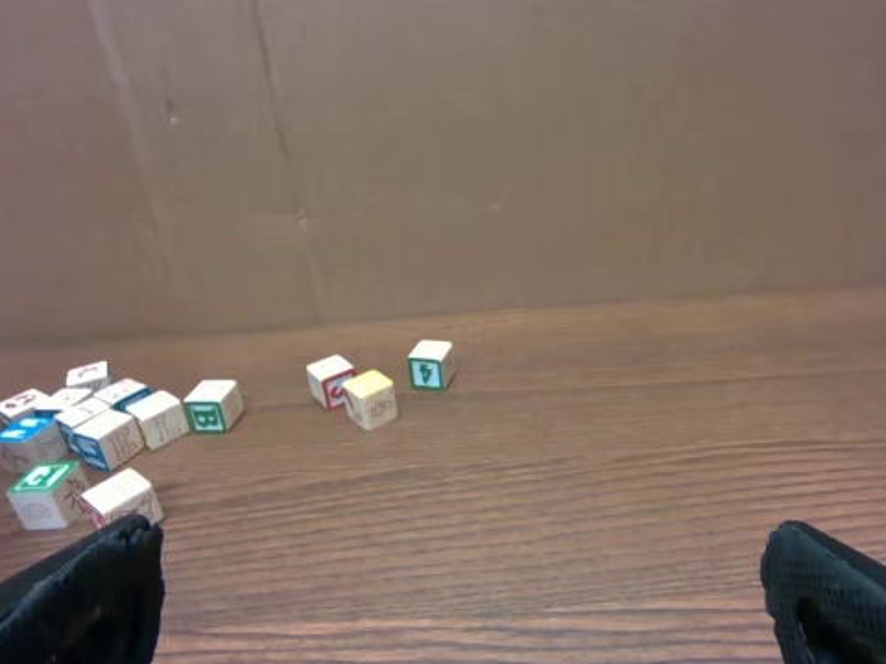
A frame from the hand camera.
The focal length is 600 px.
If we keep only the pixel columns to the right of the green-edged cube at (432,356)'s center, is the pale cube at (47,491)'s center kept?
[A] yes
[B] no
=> [B] no
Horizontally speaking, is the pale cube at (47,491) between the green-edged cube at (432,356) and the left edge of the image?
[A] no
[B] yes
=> [B] yes
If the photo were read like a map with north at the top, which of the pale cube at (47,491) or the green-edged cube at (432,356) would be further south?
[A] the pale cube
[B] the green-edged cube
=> [A] the pale cube
